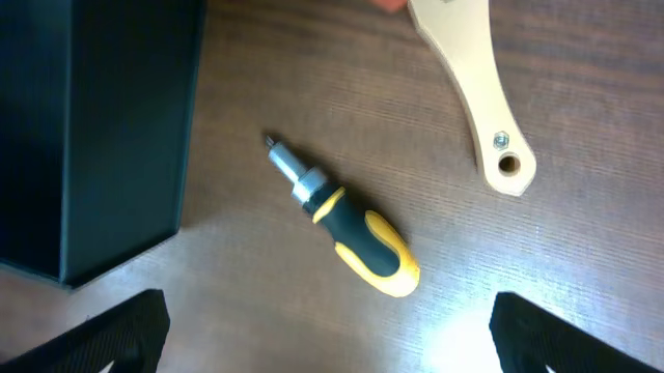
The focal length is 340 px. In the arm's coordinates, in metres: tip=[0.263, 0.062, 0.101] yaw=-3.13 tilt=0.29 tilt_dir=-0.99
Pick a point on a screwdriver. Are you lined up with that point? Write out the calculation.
Screwdriver: pixel (369, 245)
Going straight down, the gripper lands at: (356, 221)
Error right in the image ≈ 0.008 m
Error up in the image ≈ -0.011 m
Image right, in the arm's axes = (cos(yaw), sin(yaw)) = (cos(-3.13), sin(-3.13)) = (-1.000, -0.012)
Image up, in the arm's axes = (-sin(yaw), cos(yaw)) = (0.012, -1.000)
Move = error right * image right + error up * image up = 0.008 * (-1.000, -0.012) + (-0.011) * (0.012, -1.000) = (-0.008, 0.011) m
Target = tip + move = (0.263, 0.062) + (-0.008, 0.011) = (0.255, 0.073) m
Distance to move = sqrt((-0.008)^2 + 0.011^2) = 0.014 m
Lined up (within 0.02 m)? 0.014 < 0.02, so yes
